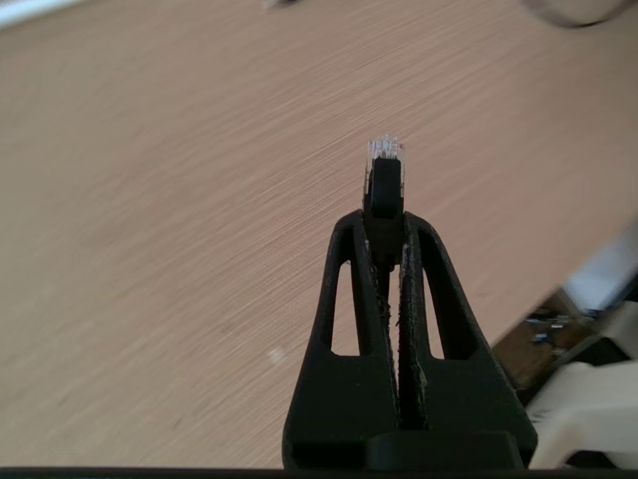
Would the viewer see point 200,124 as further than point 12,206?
Yes

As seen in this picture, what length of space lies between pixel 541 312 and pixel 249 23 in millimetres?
369

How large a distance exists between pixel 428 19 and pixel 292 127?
20.4 cm

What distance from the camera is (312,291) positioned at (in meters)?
0.33

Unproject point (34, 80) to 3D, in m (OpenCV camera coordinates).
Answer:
(-0.217, -0.122, 0.344)

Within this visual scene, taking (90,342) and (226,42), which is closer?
(90,342)

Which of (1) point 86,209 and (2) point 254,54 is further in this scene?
(2) point 254,54

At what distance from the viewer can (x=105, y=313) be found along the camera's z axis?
297 millimetres

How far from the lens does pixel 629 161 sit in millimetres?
430

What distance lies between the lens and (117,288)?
0.997 ft

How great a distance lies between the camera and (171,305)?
1.004ft

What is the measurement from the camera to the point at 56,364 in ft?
0.93

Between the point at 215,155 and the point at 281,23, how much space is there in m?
0.15

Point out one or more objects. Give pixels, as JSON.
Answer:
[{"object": "ethernet cable", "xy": [383, 179]}]

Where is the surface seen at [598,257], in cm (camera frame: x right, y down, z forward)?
(25.7, 1.7, 37.9)

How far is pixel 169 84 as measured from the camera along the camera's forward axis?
1.194 ft

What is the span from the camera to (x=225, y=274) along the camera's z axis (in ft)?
1.05

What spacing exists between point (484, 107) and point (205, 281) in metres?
0.31
